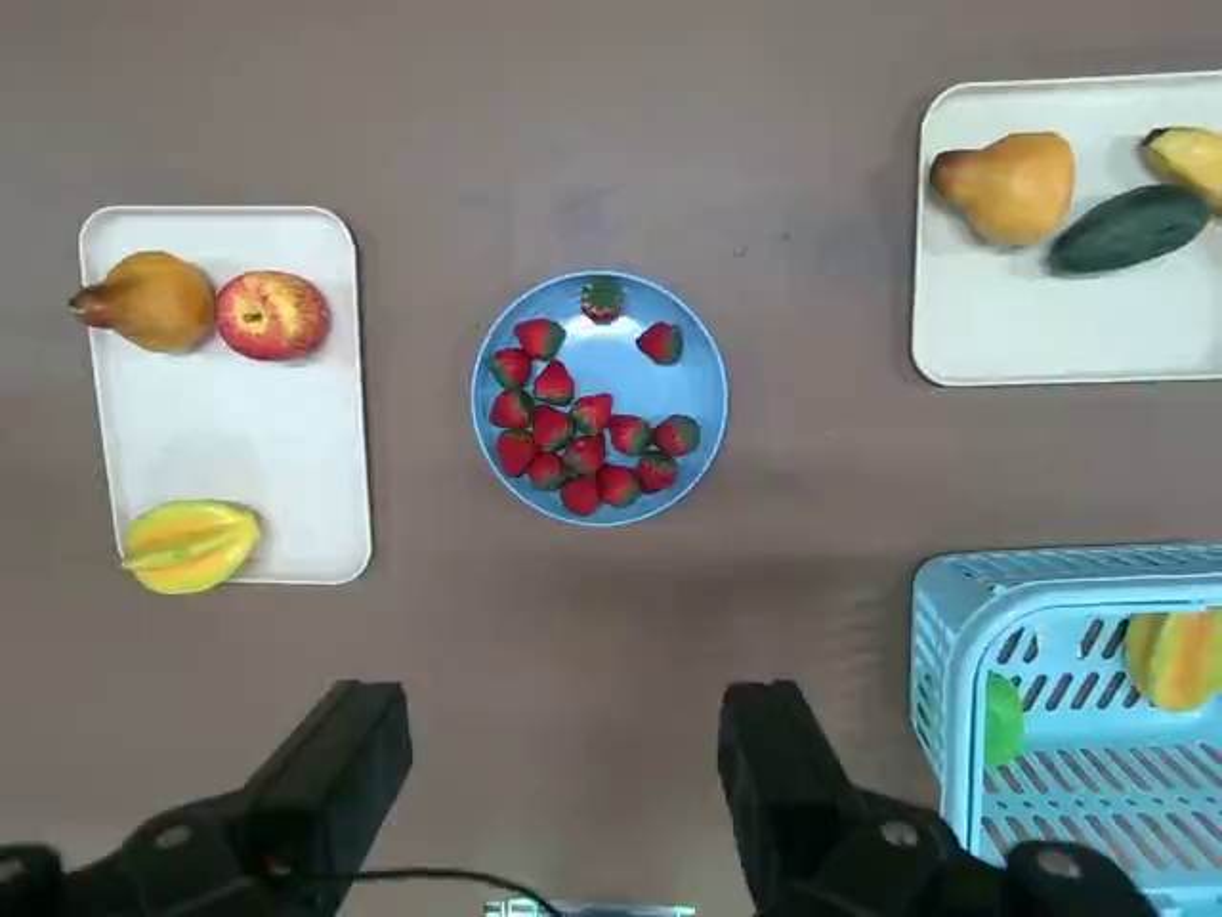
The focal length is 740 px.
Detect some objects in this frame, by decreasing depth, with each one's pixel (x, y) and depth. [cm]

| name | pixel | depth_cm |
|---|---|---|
| white rectangular tray | [285, 442] | 61.2 |
| blue plastic basket | [1110, 770] | 59.8 |
| blue bowl | [600, 358] | 58.4 |
| red strawberry | [581, 495] | 58.0 |
| red strawberry | [617, 486] | 57.8 |
| red strawberry | [516, 449] | 57.6 |
| red strawberry | [657, 470] | 57.4 |
| red strawberry | [585, 455] | 57.4 |
| red strawberry | [678, 434] | 57.1 |
| red strawberry | [552, 426] | 57.0 |
| white rectangular tray | [984, 316] | 57.0 |
| red strawberry | [510, 409] | 56.7 |
| red strawberry | [661, 342] | 56.6 |
| red strawberry | [590, 415] | 56.6 |
| red strawberry | [629, 434] | 56.6 |
| red strawberry | [554, 384] | 56.5 |
| red strawberry | [512, 367] | 56.1 |
| red strawberry | [543, 339] | 55.9 |
| red apple | [273, 316] | 53.7 |
| dark green cucumber | [1148, 222] | 52.0 |

